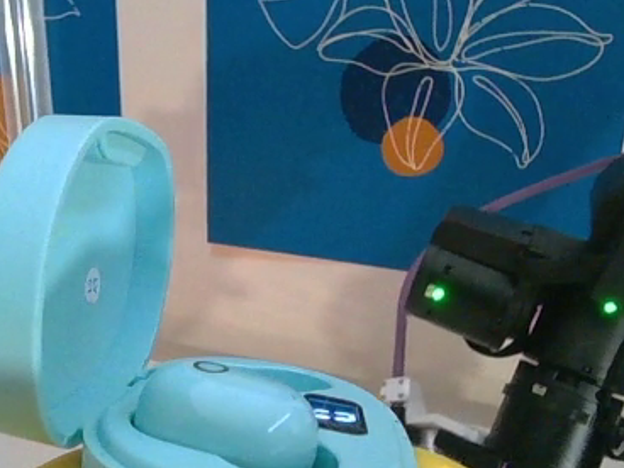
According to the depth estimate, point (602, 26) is 61.5 cm from the camera.
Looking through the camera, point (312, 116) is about 71.1 cm away.
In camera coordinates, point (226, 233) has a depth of 78.0 cm.
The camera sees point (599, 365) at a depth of 35.5 cm.
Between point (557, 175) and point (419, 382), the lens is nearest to point (557, 175).
